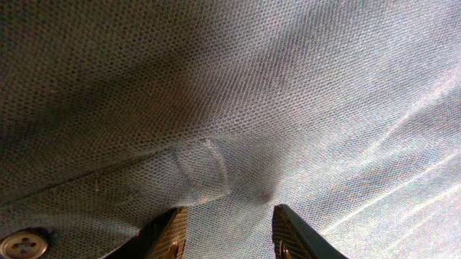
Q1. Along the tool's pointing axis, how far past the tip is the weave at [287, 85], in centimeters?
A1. 1.3 centimeters

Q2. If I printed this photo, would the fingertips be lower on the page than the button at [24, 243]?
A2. no

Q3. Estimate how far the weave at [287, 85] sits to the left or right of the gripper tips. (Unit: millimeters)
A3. right by 21 millimeters

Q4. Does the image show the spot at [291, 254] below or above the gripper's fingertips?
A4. below

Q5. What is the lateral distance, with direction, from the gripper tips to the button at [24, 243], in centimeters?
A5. left by 6.9 centimeters

